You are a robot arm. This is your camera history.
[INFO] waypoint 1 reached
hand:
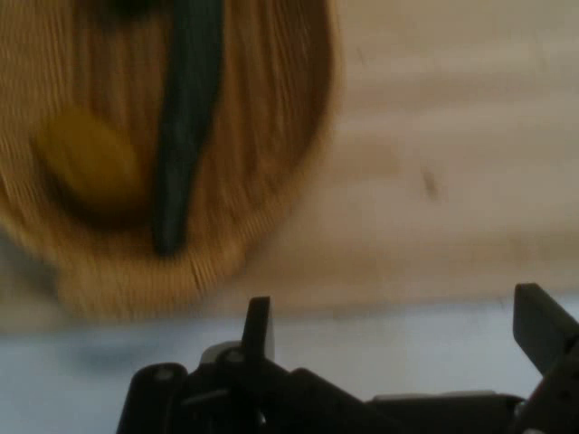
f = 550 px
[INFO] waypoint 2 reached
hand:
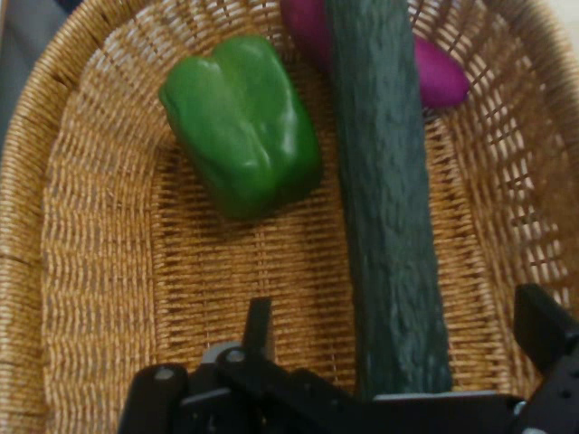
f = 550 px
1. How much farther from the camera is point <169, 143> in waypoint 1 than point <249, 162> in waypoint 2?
12.1 centimetres
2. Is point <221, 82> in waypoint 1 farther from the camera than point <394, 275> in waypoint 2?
yes
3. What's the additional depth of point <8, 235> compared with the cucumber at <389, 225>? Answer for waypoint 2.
4.1 centimetres
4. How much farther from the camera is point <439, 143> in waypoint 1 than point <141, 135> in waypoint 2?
9.1 centimetres
